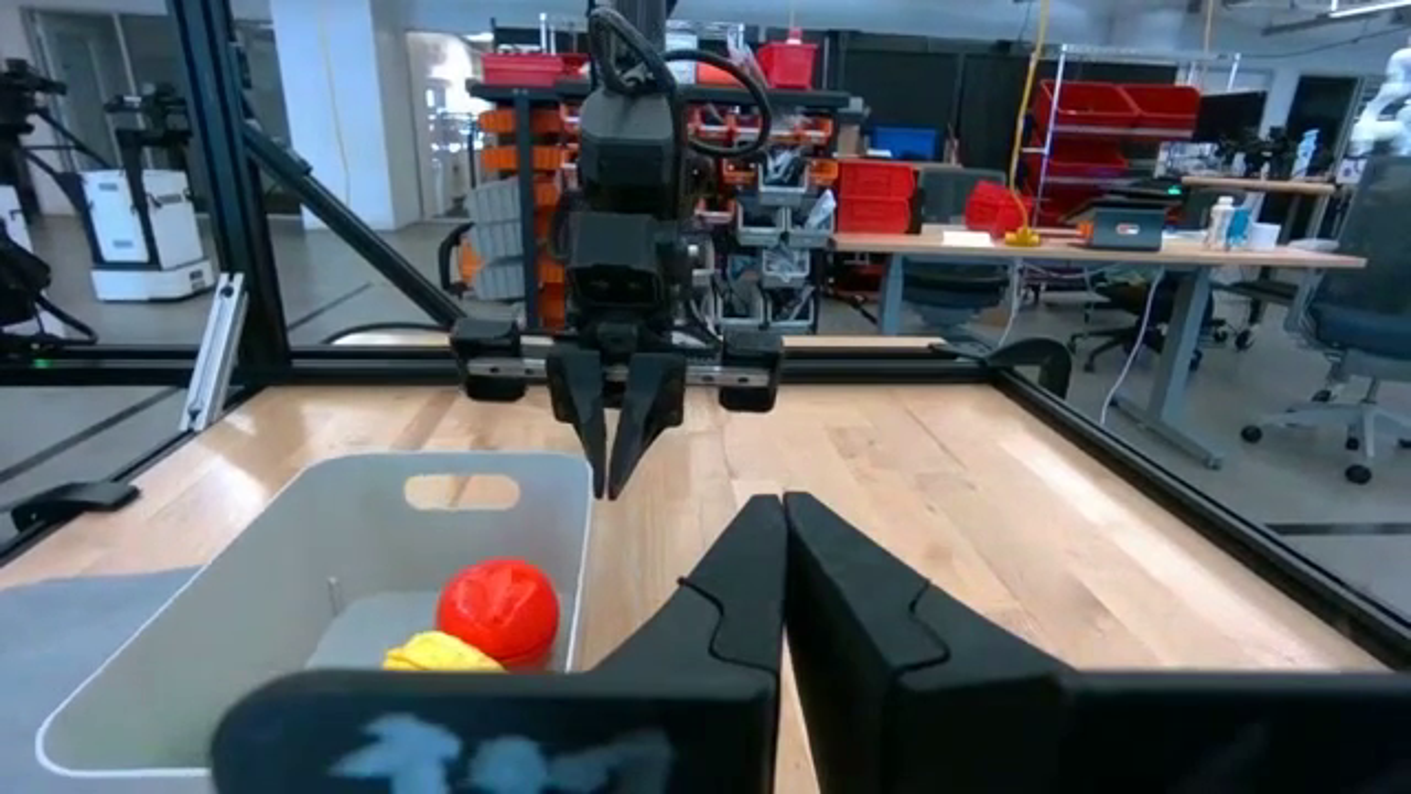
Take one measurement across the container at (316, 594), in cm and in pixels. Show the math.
Real size ≈ 19.3 cm
Edges: (105, 664), (588, 524)
Apparent size = √((588 - 105)² + (664 - 524)²) = 503 px
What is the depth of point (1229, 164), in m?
3.598
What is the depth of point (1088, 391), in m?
3.168
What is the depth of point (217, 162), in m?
0.600
